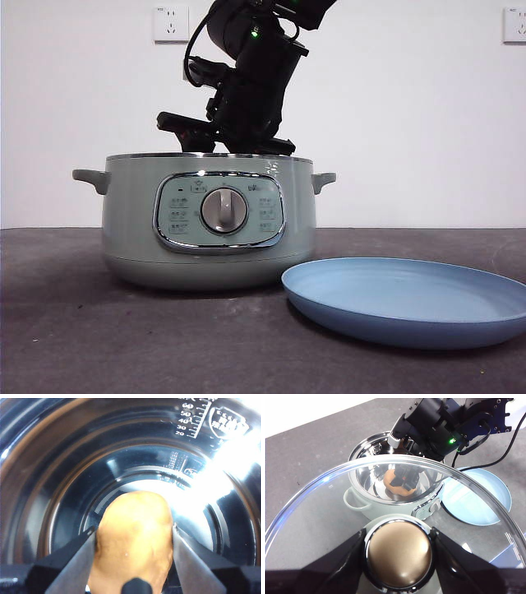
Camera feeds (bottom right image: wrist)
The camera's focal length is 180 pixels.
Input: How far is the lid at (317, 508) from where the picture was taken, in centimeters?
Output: ~55.2 centimeters
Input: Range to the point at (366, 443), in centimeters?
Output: ~50.0 centimeters
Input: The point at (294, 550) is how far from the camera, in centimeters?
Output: ~48.1 centimeters
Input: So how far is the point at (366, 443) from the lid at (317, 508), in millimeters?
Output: ~241 millimeters
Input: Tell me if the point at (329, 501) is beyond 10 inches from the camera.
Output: yes
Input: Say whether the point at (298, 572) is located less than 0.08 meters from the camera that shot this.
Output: yes
